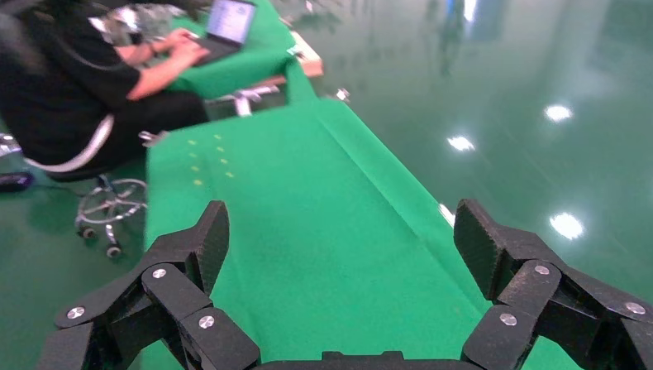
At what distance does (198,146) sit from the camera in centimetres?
92.8

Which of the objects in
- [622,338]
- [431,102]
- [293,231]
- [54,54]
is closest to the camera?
[622,338]

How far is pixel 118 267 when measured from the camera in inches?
49.84

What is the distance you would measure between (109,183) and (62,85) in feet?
1.53

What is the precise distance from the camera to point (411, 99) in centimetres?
211.5

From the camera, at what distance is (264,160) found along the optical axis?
0.85 m

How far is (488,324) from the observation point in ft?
0.26

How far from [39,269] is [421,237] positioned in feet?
4.64

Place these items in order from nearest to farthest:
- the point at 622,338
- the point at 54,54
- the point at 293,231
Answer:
the point at 622,338, the point at 293,231, the point at 54,54

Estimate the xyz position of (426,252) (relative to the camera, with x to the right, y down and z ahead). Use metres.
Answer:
(0.169, 0.116, 0.615)

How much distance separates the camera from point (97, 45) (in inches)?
40.55

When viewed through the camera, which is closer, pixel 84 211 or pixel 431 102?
pixel 84 211

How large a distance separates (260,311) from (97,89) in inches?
35.30

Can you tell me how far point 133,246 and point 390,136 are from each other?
1282mm

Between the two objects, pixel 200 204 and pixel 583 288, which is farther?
pixel 200 204

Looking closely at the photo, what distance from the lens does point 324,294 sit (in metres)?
0.57

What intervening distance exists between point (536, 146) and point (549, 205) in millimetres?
392

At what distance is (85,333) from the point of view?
7.8 cm

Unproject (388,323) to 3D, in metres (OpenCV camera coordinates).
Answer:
(0.092, 0.204, 0.530)

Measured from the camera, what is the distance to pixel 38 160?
1117 mm

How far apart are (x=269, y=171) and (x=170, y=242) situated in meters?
0.71

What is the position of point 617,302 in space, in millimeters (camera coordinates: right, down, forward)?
(73, 29, 90)

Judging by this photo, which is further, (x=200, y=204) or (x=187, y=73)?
(x=187, y=73)
